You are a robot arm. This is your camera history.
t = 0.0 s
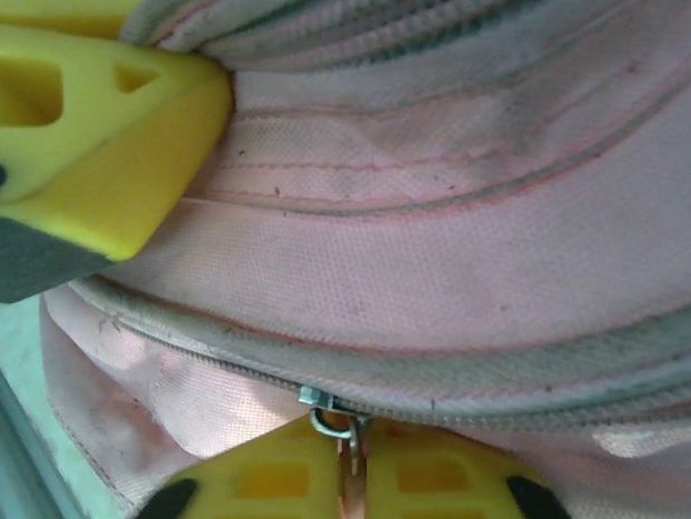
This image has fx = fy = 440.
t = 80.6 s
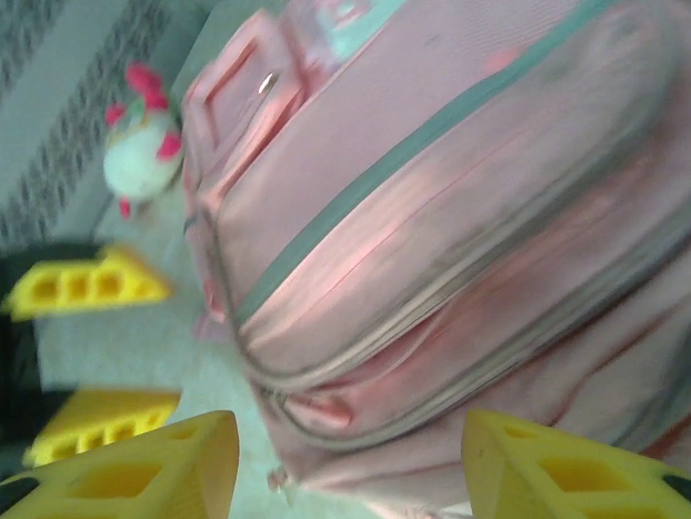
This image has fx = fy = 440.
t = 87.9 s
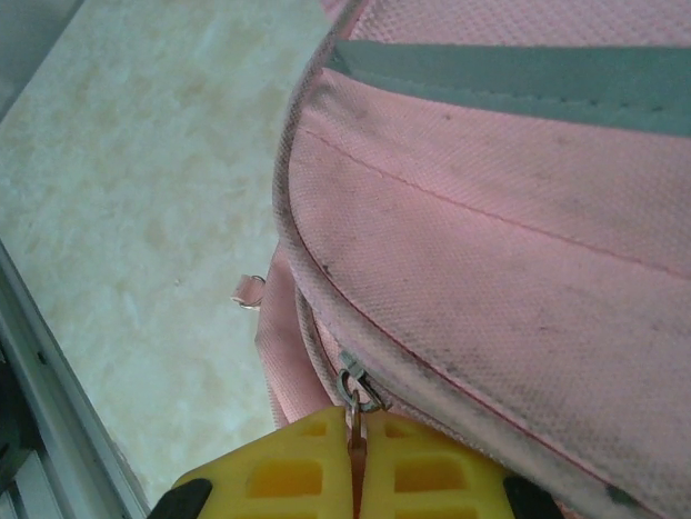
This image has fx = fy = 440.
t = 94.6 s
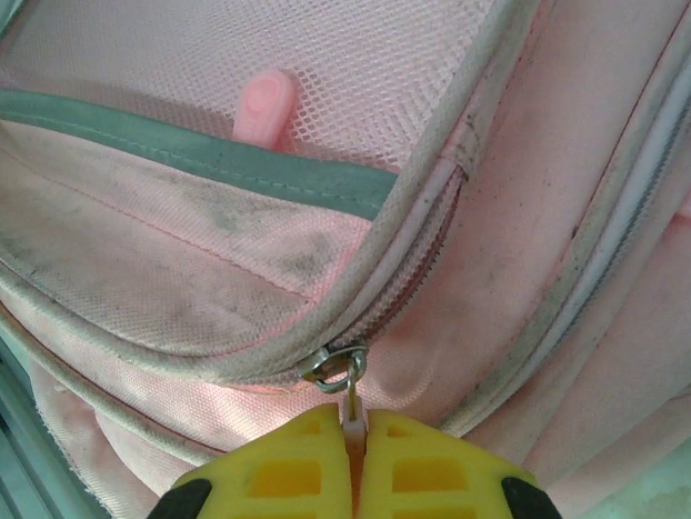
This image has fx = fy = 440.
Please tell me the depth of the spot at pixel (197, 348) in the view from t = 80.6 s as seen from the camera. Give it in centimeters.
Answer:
Approximately 39.1 cm
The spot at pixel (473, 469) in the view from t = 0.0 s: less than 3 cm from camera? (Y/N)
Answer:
N
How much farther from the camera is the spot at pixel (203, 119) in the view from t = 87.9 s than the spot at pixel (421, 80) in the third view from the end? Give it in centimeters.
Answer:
9.5 cm
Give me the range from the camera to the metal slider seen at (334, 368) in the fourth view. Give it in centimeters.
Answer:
Approximately 9.2 cm
